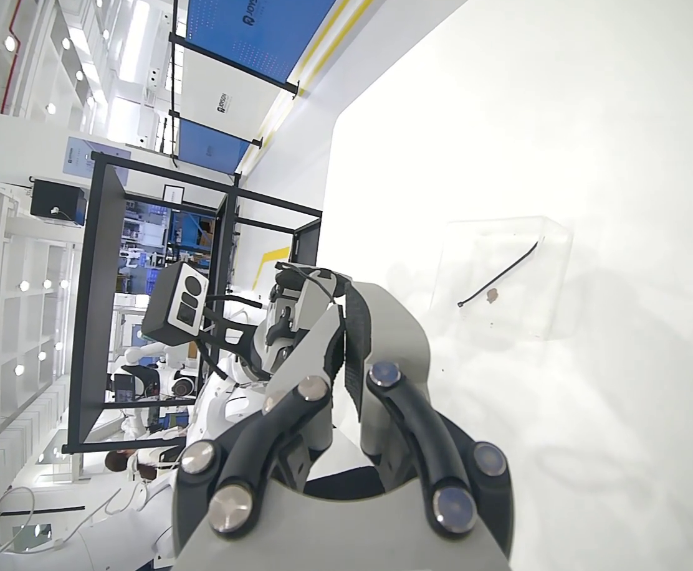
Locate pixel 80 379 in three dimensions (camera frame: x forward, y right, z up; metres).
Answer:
(0.715, -0.662, -0.236)

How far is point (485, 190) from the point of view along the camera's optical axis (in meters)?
0.311

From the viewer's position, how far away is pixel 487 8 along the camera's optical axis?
336 millimetres

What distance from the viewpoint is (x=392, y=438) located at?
80 mm

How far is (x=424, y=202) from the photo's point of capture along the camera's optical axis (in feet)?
1.282

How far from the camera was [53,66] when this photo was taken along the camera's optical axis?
3393 millimetres

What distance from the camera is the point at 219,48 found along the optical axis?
8.701 ft

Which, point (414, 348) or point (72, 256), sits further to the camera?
point (72, 256)

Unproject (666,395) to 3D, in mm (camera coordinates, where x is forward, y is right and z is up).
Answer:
(168, 201, -69)

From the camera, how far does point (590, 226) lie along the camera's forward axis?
220 millimetres

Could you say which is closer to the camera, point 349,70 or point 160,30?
point 349,70

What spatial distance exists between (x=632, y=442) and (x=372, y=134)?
1.726 ft

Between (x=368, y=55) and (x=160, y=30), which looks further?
(x=160, y=30)

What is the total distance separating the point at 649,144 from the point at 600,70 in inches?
3.21

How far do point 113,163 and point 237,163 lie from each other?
416.1cm

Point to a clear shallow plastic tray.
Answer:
(527,316)

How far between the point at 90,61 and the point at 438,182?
18.272 feet

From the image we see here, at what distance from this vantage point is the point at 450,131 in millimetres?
366
